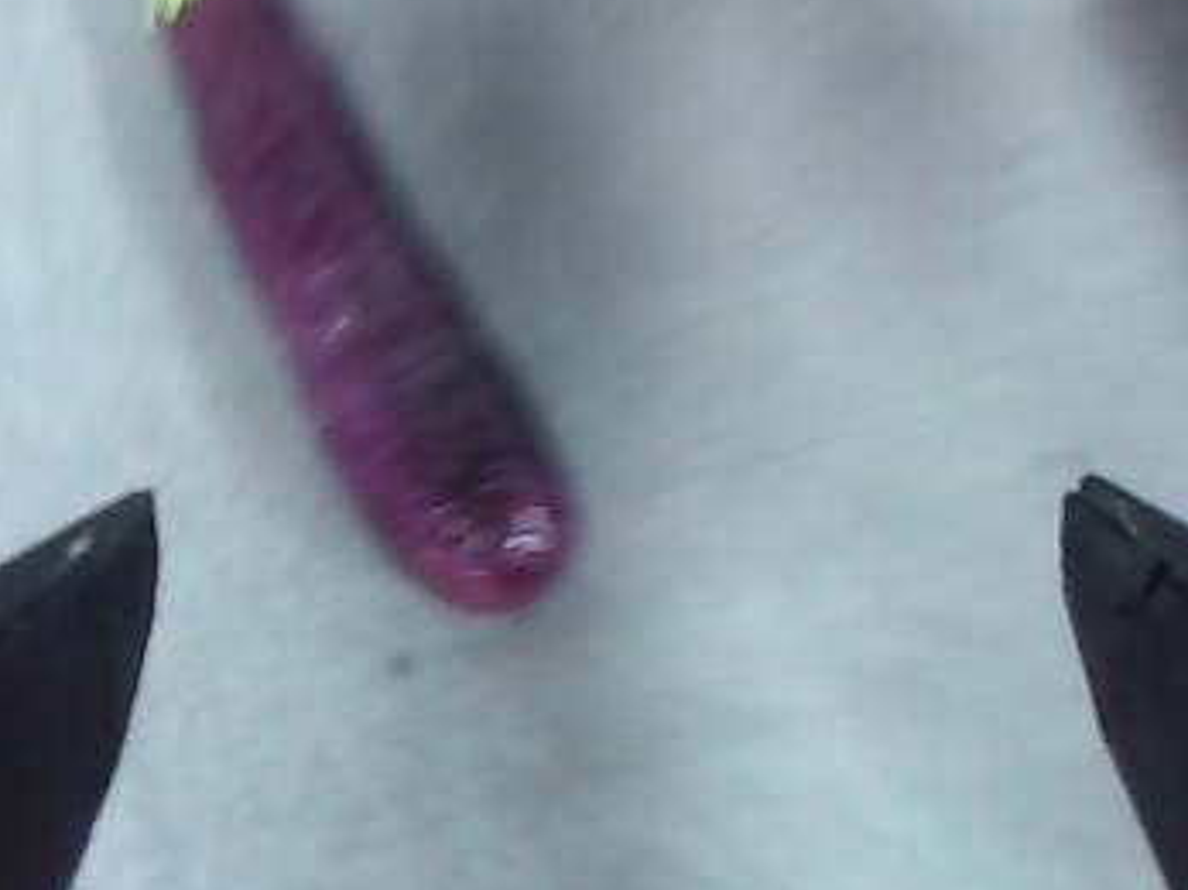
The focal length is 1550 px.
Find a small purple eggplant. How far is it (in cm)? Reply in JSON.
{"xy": [364, 306], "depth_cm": 30.5}
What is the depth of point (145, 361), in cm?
33.9
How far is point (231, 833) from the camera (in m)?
0.32
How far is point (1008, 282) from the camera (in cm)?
33.8
